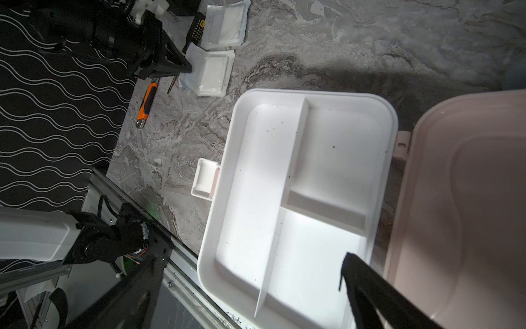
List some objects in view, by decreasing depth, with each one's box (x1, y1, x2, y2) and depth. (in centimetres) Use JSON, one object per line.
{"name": "orange utility knife", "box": [136, 78, 159, 129], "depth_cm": 48.8}
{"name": "white gauze packet", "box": [201, 0, 251, 50], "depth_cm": 41.1}
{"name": "white gauze packet", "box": [179, 43, 235, 97], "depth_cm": 41.1}
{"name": "white plastic box", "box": [192, 89, 398, 329], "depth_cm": 19.3}

